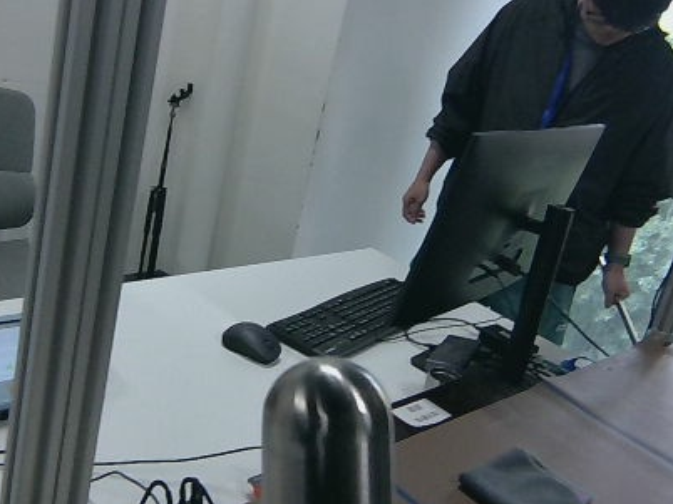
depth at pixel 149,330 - 129.8 cm.
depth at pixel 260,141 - 256.6 cm.
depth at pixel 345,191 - 259.6 cm.
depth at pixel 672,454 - 109.1 cm.
